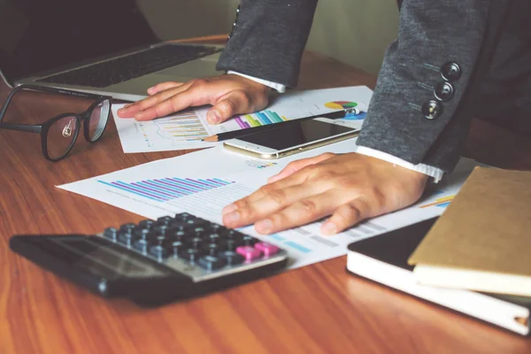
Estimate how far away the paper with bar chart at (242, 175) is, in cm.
100.5
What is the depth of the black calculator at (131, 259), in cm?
84.1
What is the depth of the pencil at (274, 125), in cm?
117.7
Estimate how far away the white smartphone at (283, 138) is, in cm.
114.5
